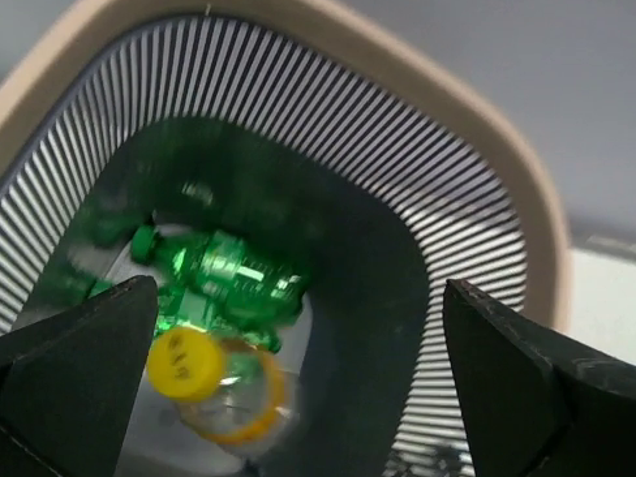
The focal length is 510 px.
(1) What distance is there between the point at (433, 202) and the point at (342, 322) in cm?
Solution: 16.6 centimetres.
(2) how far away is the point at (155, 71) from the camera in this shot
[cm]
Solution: 25.7 centimetres.
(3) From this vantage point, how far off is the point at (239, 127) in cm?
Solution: 32.2 centimetres.
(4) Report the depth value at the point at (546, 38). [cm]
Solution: 36.4 centimetres.
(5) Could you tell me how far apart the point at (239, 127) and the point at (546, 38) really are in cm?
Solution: 23.1 centimetres.
